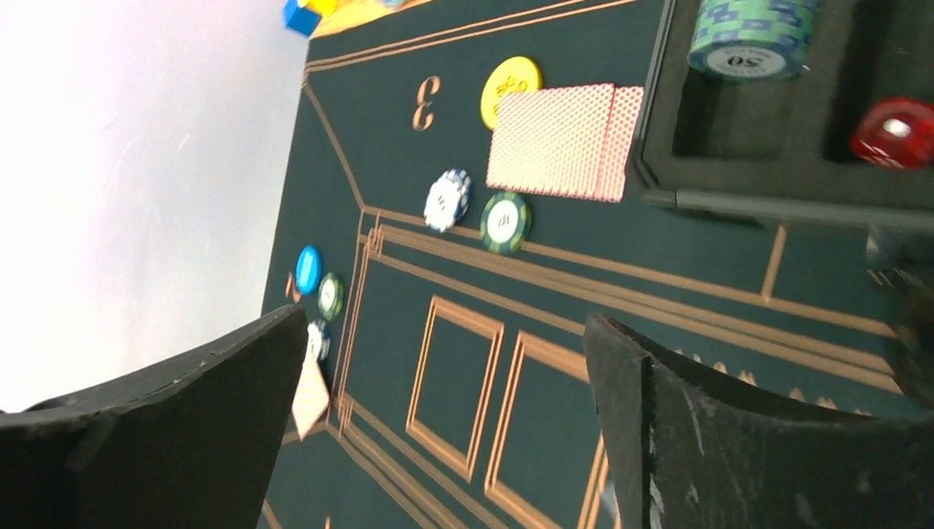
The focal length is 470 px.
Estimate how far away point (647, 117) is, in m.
0.199
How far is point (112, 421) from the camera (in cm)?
6.8
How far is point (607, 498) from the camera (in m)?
0.250
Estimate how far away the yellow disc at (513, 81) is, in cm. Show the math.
Real size ≈ 5.2 cm
Edges: (480, 110), (535, 63)
Apparent size = √((535 - 480)² + (110 - 63)²) = 72 px
Depth = focal length × real size / apparent size = 470 × 5.2 / 72 = 33.9 cm
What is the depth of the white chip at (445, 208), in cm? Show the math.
Real size ≈ 4.8 cm
Edges: (442, 231), (452, 169)
Apparent size = √((452 - 442)² + (231 - 169)²) = 63 px
Depth = focal length × real size / apparent size = 470 × 4.8 / 63 = 35.8 cm
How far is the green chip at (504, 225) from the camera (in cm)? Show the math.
Real size ≈ 3.9 cm
Edges: (501, 252), (510, 193)
Apparent size = √((510 - 501)² + (252 - 193)²) = 60 px
Depth = focal length × real size / apparent size = 470 × 3.9 / 60 = 30.6 cm
